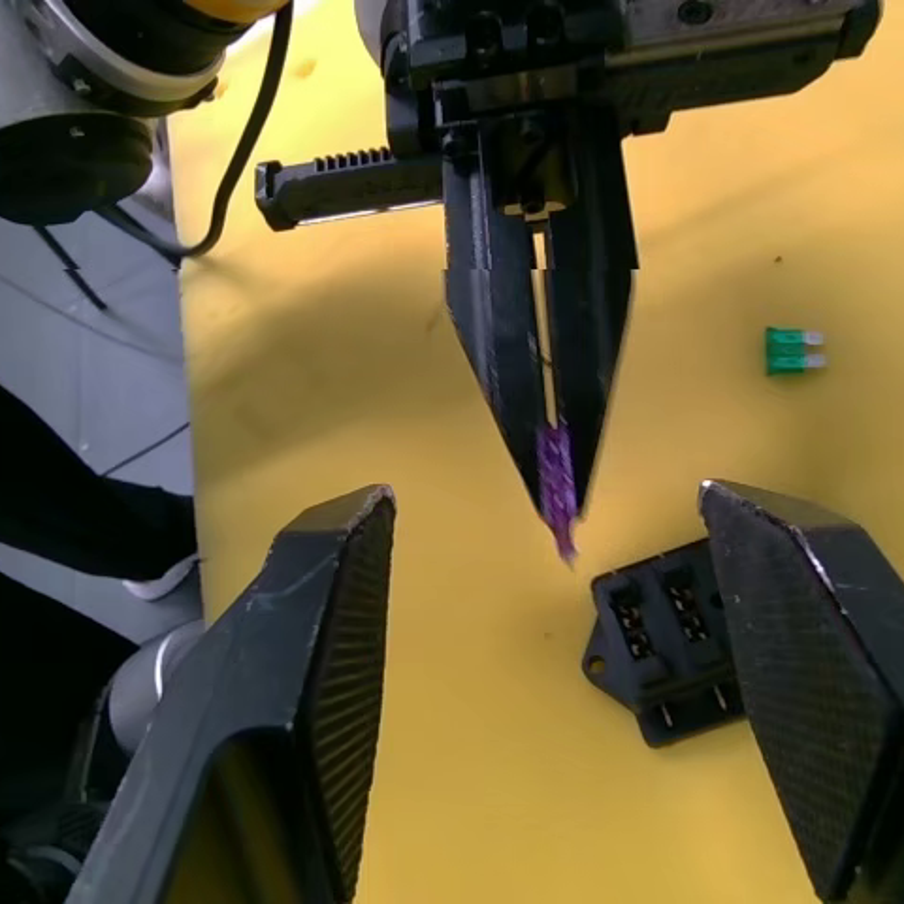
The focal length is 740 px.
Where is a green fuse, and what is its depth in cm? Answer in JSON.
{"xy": [793, 349], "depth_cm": 24.9}
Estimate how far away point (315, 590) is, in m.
0.069
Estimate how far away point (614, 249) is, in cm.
13.0
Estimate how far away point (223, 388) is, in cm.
32.8
